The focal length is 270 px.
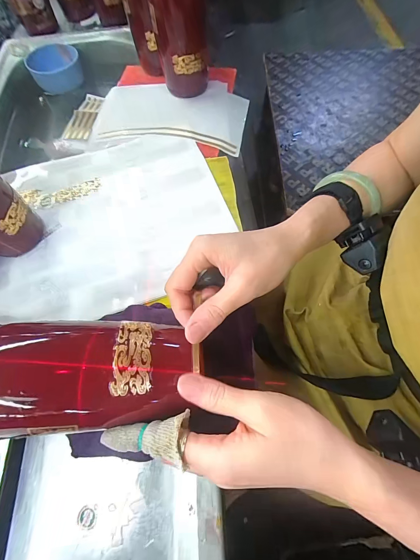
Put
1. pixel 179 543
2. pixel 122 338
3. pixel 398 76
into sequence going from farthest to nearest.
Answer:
pixel 398 76 → pixel 179 543 → pixel 122 338

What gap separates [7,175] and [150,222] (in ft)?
0.845

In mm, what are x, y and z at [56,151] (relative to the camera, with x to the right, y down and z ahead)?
(-304, -253, 525)

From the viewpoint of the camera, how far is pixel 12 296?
0.338 metres

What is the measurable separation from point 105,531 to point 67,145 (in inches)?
23.55

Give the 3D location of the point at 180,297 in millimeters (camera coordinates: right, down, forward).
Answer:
(-25, 15, 222)

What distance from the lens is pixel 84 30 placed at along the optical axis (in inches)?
23.92

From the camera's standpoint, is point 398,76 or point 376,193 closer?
point 376,193

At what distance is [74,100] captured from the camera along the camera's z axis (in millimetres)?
615

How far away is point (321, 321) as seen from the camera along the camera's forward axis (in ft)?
1.121

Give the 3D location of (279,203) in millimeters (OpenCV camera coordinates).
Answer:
(215, -238, 824)

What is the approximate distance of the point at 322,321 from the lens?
0.342 m

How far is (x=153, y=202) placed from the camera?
376 mm

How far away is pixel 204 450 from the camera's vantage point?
17.3 cm

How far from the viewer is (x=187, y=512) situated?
0.247m

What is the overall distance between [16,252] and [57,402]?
0.844ft

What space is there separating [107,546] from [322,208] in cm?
36.9

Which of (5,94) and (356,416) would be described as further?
(5,94)

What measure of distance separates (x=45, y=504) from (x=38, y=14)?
867mm

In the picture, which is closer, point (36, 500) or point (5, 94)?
point (36, 500)

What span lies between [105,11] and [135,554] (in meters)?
0.921

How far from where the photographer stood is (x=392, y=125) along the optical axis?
0.702 meters

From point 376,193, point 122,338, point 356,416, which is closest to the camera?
point 122,338
